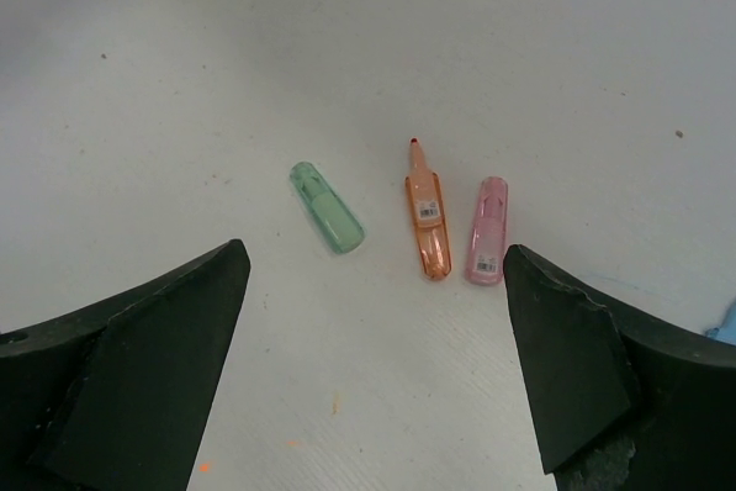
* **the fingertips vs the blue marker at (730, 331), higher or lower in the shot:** higher
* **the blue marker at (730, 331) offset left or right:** 9 in right
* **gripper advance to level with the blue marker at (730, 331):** 2 in
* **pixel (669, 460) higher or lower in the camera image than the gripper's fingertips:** lower
